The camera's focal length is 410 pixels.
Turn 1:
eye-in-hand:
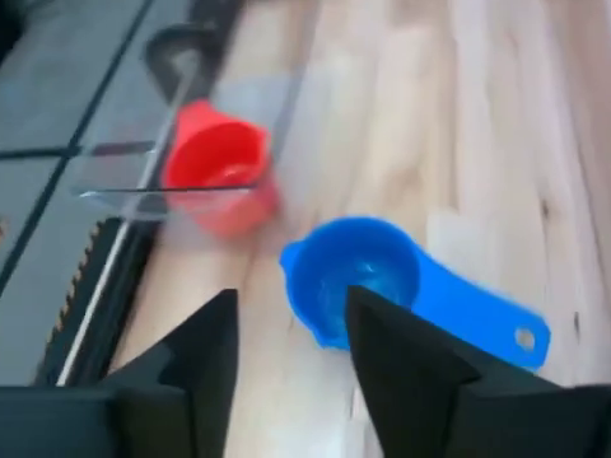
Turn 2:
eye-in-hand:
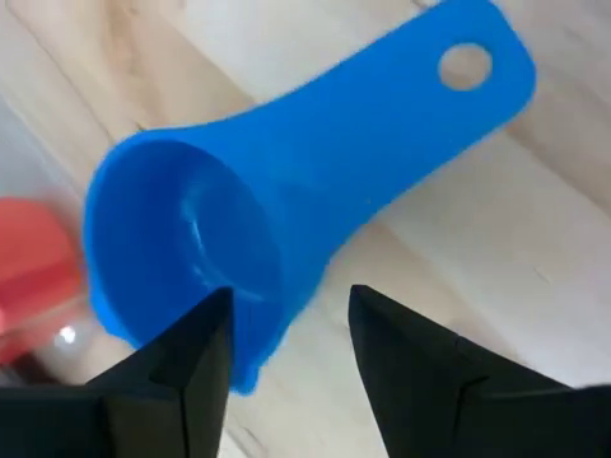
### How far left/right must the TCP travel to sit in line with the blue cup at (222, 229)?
22 millimeters to the left

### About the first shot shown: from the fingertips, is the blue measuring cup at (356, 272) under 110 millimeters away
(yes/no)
no

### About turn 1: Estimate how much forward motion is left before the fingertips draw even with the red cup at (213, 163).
248 millimeters

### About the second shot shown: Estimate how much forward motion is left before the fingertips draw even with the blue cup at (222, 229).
59 millimeters

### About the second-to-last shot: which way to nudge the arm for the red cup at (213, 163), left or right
left

